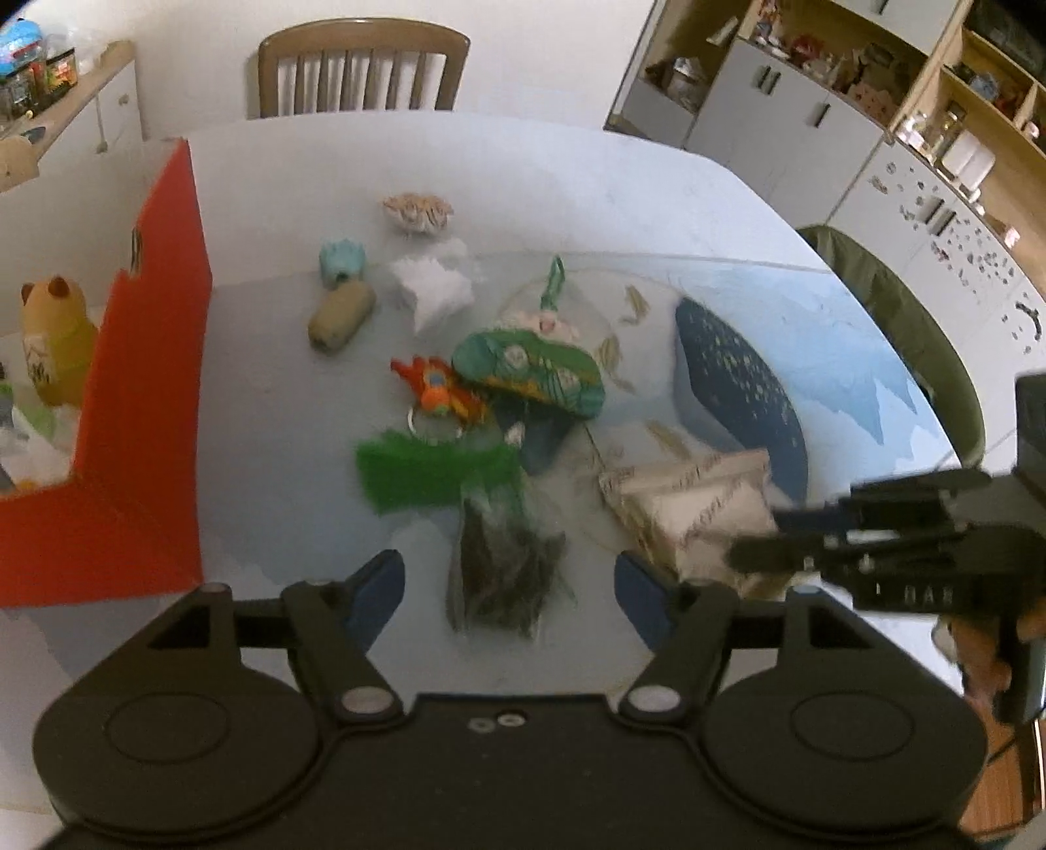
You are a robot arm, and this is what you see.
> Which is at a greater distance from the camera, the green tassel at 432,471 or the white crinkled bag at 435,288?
The white crinkled bag.
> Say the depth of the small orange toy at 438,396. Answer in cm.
23.7 centimeters.
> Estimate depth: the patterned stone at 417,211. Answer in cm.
30.1 centimeters.
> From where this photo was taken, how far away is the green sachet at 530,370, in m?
0.238 meters.
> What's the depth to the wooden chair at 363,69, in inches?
29.3 inches.
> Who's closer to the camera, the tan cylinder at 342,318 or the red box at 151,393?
The red box.
